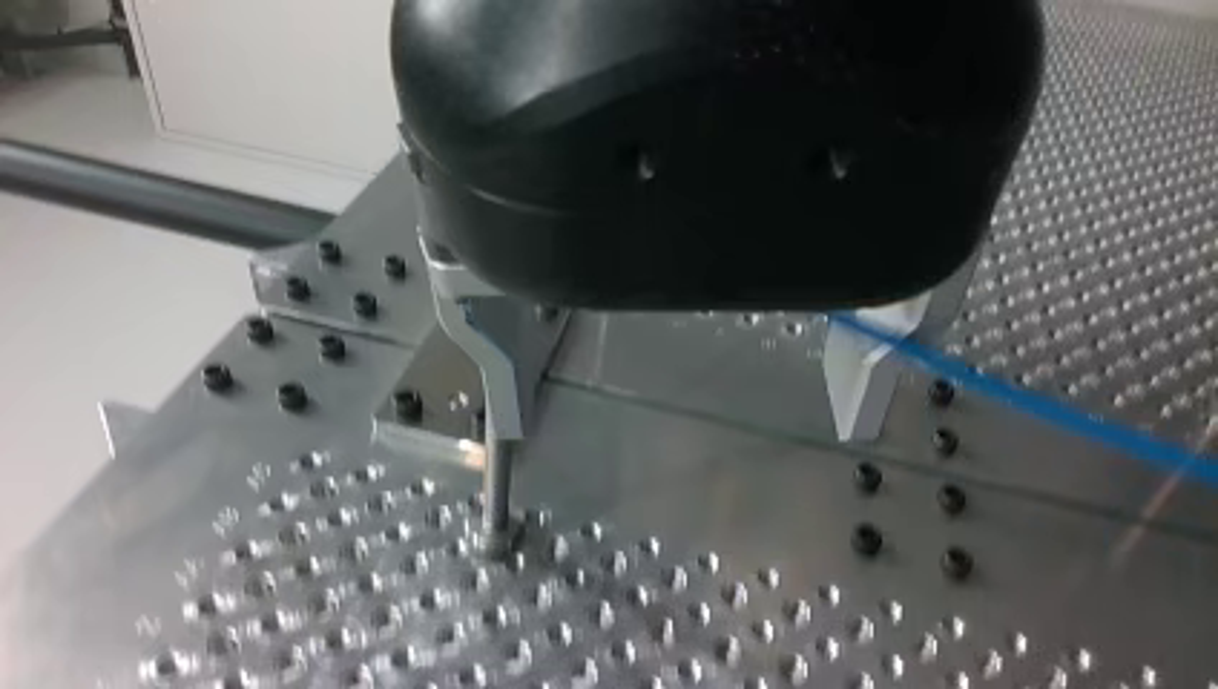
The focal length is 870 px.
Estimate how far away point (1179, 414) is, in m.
0.388
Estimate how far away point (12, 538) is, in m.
1.062
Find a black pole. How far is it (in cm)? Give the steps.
Pixel: (214, 213)
Opposite edges: (156, 224), (166, 179)
Size in the image = sqrt((166 - 156)^2 + (224 - 179)^2) = 46 px
Real size: about 2.5 cm
Distance = focal length * real size / size in the image = 870 * 2.5 / 46 = 47.3 cm
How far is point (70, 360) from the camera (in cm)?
128.3
